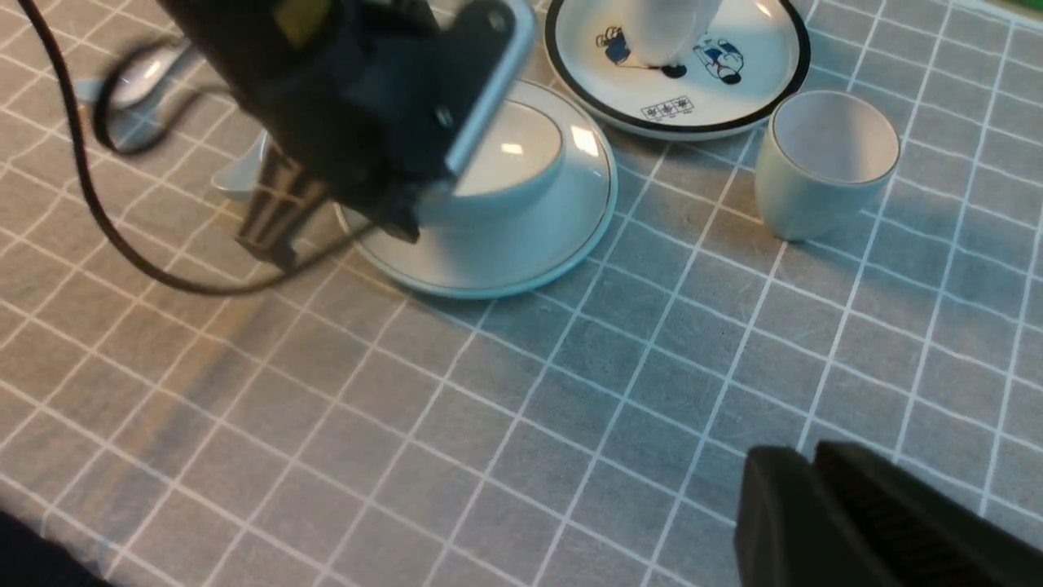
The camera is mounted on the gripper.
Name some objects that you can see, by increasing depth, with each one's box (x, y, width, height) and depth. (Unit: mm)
- white bowl: [358, 82, 260, 217]; 430 mm
- white cup: [755, 90, 145, 151]; 436 mm
- white plate with black rim: [544, 0, 267, 141]; 552 mm

